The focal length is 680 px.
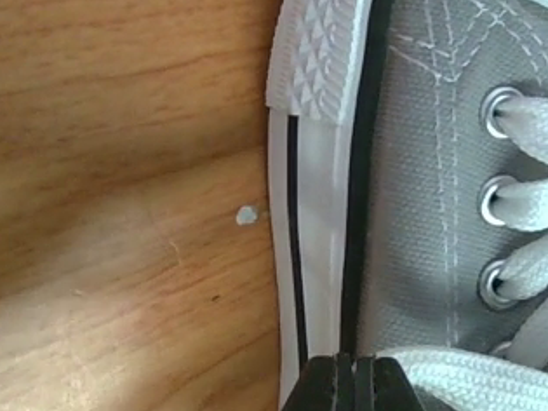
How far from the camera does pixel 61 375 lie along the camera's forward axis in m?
0.12

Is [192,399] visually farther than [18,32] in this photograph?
Yes

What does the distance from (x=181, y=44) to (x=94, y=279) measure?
0.04 m

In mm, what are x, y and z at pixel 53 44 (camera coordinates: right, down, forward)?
(-35, -26, 111)

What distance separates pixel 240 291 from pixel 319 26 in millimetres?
56

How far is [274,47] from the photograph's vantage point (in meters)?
0.13

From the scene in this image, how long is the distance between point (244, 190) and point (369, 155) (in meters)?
0.03

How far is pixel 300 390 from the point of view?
3.17 inches

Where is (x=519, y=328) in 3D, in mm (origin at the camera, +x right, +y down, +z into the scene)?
(45, 23, 123)

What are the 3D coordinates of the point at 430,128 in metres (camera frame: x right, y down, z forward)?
(0.027, -0.013, 0.113)

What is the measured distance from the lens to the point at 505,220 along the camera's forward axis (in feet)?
0.39

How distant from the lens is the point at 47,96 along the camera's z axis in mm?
112

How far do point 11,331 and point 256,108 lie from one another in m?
0.06

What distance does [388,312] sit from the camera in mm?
119

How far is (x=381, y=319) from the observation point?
120mm

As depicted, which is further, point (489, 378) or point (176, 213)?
point (176, 213)

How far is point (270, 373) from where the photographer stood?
5.93 inches

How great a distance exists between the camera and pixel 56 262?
118mm

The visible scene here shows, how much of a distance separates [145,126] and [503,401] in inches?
2.98

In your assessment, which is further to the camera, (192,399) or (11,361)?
(192,399)
